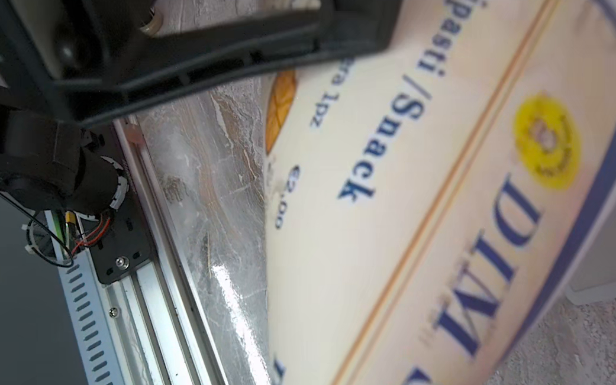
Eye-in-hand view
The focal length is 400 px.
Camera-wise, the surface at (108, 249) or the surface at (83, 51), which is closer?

the surface at (83, 51)

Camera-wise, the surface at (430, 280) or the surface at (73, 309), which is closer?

the surface at (430, 280)

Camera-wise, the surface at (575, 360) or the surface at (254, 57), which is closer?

the surface at (254, 57)

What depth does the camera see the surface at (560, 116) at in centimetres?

about 8.1 centimeters

